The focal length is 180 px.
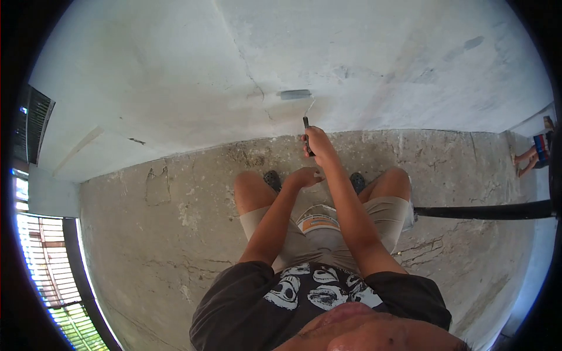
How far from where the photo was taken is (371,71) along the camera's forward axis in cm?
51.2

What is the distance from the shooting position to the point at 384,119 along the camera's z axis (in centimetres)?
89.5

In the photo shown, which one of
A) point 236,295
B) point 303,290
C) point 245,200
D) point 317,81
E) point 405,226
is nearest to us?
point 236,295

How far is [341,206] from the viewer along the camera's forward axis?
1.444 feet

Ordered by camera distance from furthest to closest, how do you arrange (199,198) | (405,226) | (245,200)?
(199,198) > (405,226) > (245,200)

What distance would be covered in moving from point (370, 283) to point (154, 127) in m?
1.05

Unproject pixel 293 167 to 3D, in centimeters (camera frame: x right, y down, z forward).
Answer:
(2.5, -4.0, 107.5)

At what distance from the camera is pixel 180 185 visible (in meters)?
1.10

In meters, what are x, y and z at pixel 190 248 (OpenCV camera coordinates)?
(-0.683, 0.515, 1.030)

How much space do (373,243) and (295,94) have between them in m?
0.56

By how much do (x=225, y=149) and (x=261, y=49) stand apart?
0.81 meters

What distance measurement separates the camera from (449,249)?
88.6 cm

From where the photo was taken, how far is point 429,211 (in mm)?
948

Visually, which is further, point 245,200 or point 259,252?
point 245,200

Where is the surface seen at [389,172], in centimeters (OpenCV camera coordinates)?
(36.1, -0.6, 57.3)

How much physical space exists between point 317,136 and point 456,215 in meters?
1.41

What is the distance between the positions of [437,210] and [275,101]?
4.189 ft

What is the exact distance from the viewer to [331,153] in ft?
1.43

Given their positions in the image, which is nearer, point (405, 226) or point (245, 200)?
point (245, 200)

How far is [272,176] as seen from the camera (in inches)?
41.02

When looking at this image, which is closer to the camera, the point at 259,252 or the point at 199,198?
the point at 259,252

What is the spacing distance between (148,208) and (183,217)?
40.9cm

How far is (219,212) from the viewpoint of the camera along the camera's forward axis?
1.07 metres
